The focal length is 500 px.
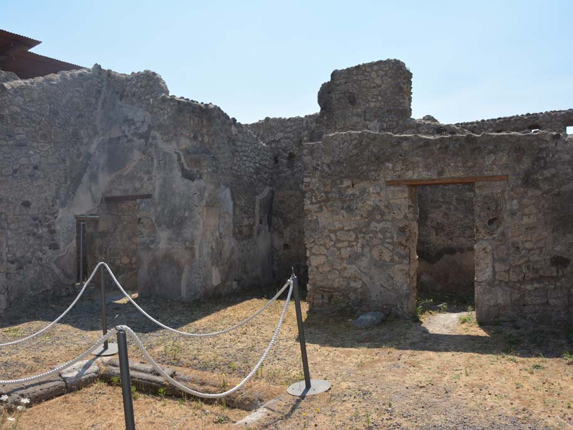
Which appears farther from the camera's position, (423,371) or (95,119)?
(95,119)

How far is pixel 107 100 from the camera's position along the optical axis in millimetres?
10074

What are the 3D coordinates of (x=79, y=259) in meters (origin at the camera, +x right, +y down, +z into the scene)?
(-5.06, 1.08, 12.26)

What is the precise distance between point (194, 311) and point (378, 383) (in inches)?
172

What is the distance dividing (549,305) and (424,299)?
109 inches

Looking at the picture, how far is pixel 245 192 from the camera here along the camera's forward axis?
10423 millimetres

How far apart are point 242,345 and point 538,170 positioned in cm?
446

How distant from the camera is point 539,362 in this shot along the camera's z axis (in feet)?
16.9

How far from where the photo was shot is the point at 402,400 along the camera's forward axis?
13.9 ft

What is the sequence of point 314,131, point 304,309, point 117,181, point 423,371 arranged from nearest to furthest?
1. point 423,371
2. point 304,309
3. point 117,181
4. point 314,131

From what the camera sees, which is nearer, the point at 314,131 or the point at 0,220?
the point at 0,220

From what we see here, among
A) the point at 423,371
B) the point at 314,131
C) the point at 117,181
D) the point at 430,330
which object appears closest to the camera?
the point at 423,371

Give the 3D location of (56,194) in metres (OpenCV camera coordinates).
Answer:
(-4.25, -0.37, 9.25)

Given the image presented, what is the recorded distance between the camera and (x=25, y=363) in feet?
18.7

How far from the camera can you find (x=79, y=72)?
976 cm

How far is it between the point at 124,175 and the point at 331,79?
5.08m

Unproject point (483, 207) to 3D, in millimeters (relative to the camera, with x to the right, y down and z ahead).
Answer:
(2679, -103, 6760)

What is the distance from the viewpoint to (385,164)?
721 cm

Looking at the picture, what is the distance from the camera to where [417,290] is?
9.98 metres

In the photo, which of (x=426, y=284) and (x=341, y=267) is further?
(x=426, y=284)

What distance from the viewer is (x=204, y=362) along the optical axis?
5.54m

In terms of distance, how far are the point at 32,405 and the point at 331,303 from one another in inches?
165

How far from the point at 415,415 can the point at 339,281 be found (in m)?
3.64
